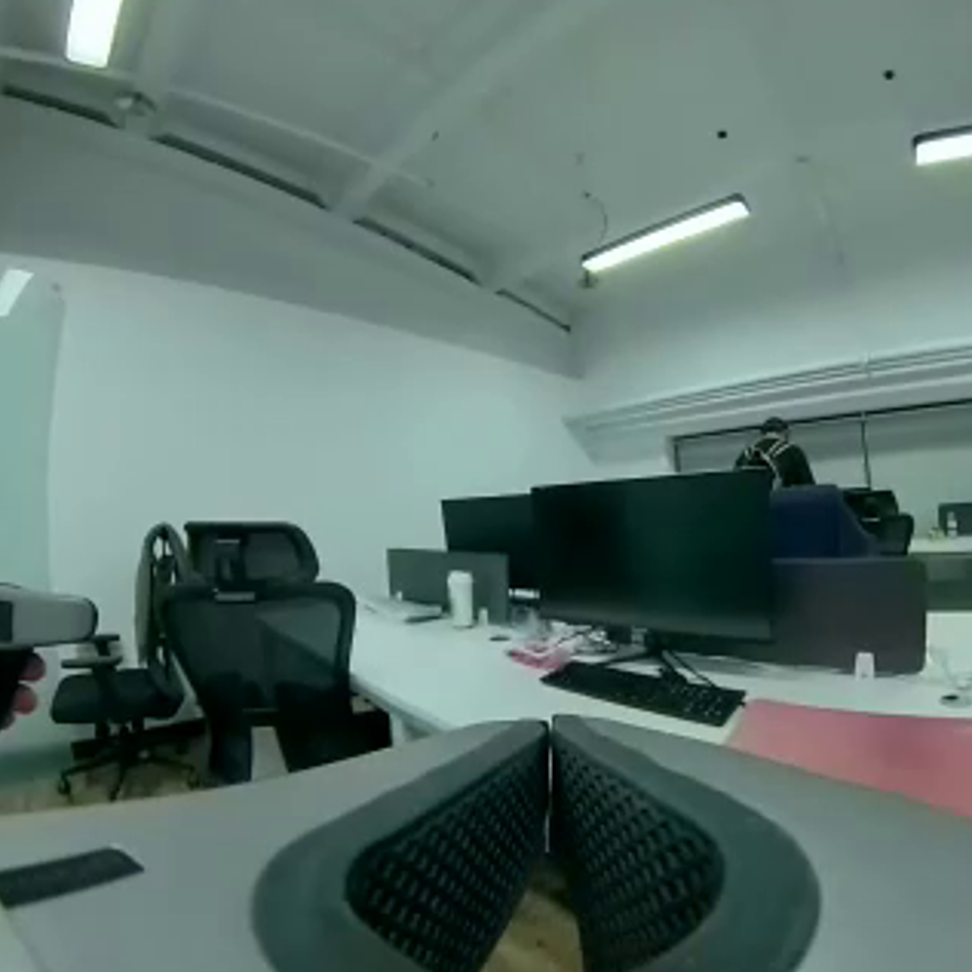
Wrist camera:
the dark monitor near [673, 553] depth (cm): 99.3
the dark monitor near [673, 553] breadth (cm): 34.4
